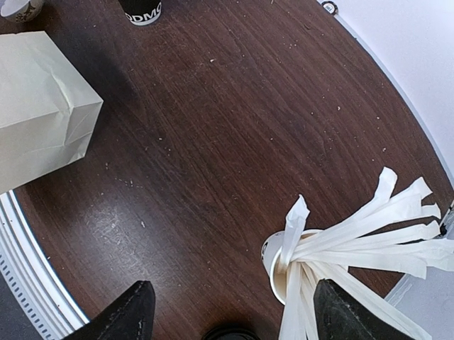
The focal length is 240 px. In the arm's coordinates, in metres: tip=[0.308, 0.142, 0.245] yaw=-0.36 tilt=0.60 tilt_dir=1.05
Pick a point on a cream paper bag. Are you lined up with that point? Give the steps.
Cream paper bag: at (51, 108)
Going straight down, the gripper lands at: (216, 237)
Offset right in the picture: about -0.176 m
Offset up in the picture: about 0.137 m
Picture right, in the arm's axes = (cos(yaw), sin(yaw)) = (cos(-0.36), sin(-0.36)) = (0.936, -0.352)
Picture up, in the arm's axes = (-sin(yaw), cos(yaw)) = (0.352, 0.936)
Move = offset right * picture right + offset up * picture up = -0.176 * (0.936, -0.352) + 0.137 * (0.352, 0.936) = (-0.117, 0.190) m
Target = tip + move = (0.308, 0.142) + (-0.117, 0.190) = (0.191, 0.332) m
Length of the move = sqrt((-0.117)^2 + 0.190^2) = 0.223 m
Lined up (within 0.02 m)? 0.223 >= 0.02, so no
